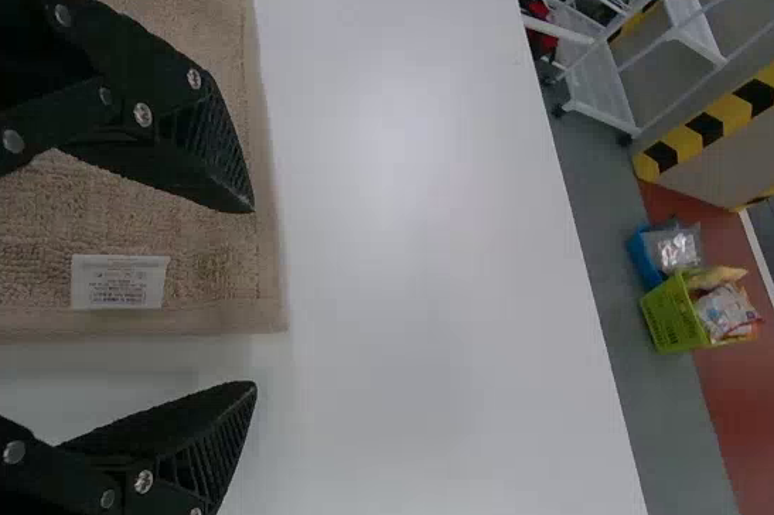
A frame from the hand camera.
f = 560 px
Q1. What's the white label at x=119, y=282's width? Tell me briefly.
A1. The estimated width of the white label at x=119, y=282 is 1.9cm.

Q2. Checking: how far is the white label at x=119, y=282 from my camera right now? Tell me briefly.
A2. The z-distance from the camera to the white label at x=119, y=282 is 19.1cm.

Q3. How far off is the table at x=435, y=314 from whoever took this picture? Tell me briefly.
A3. Along the camera's viewing axis, the table at x=435, y=314 is 27.4cm out.

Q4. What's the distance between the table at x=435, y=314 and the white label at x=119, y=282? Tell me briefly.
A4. The real-world distance between the table at x=435, y=314 and the white label at x=119, y=282 is approximately 13.5cm.

